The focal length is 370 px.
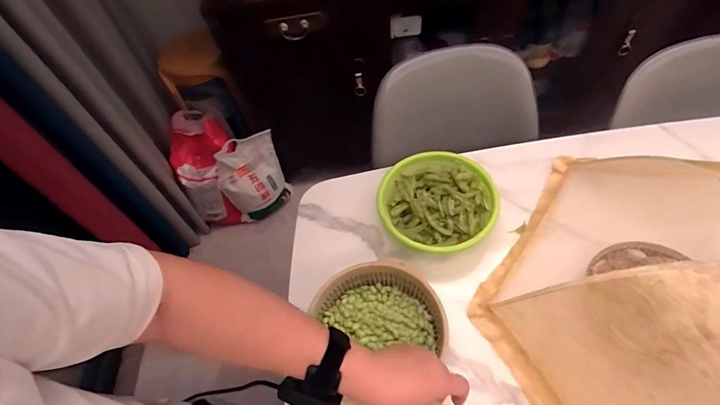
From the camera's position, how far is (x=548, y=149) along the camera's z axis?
2.533 ft

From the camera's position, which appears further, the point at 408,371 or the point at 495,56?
the point at 495,56

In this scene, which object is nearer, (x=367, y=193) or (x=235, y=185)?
(x=367, y=193)

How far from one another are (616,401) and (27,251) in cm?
62.0

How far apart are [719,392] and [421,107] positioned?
77.6 cm

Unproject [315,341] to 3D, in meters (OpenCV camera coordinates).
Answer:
(-0.045, 0.140, 0.377)

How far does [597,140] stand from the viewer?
75.0cm

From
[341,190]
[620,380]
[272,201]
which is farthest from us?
[272,201]

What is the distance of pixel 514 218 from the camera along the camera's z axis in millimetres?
696

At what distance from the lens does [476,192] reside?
682 millimetres

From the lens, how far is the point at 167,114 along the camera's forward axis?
5.095 ft

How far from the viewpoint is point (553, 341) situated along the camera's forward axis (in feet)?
1.703

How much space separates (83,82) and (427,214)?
1.047 metres

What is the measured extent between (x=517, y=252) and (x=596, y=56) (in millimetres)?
1188

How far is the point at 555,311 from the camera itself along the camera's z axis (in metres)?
0.513

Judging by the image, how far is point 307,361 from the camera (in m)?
0.374

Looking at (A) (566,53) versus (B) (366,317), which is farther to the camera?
(A) (566,53)

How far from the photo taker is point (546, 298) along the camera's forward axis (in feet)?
1.716

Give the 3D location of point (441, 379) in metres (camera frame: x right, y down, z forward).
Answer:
(0.089, 0.194, 0.411)

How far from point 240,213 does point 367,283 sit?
48.92 inches

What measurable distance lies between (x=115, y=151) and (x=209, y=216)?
54.6cm

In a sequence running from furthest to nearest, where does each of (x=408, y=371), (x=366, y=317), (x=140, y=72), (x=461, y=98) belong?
(x=140, y=72)
(x=461, y=98)
(x=366, y=317)
(x=408, y=371)

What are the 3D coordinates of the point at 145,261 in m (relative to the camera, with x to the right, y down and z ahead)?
(-0.198, 0.054, 0.346)
